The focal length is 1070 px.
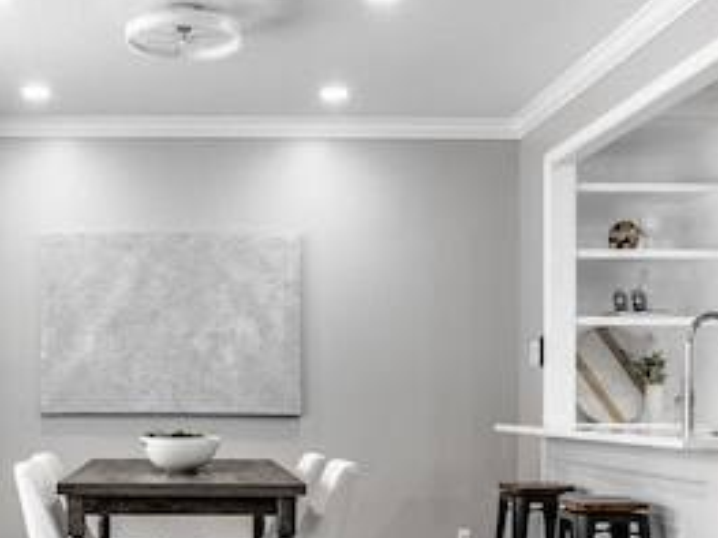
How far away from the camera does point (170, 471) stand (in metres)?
4.02

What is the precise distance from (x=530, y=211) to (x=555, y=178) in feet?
1.34

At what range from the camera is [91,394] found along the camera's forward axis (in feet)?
18.2

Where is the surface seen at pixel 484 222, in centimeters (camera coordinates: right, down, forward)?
(66, -24, 608)

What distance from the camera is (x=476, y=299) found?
19.7 ft

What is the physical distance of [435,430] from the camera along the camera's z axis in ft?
19.4

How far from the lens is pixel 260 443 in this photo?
572 centimetres

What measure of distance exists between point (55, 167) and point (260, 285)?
1290 millimetres

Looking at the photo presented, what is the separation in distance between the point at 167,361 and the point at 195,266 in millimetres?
537

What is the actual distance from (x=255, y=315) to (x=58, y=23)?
2.04m

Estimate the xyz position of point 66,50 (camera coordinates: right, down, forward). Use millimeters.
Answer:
(-1269, -952, 4609)

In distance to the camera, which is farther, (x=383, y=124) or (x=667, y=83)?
(x=383, y=124)

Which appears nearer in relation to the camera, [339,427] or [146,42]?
[146,42]

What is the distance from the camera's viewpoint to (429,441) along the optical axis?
5888mm

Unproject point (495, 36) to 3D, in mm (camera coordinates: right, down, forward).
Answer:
(543, -955, 4730)

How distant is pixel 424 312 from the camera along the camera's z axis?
5960 millimetres

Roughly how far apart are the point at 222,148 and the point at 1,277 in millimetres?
1395

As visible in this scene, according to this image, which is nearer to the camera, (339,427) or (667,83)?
(667,83)

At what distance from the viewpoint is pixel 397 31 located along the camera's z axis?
180 inches

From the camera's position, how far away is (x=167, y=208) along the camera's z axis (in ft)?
19.0

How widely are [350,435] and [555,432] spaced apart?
4.18ft
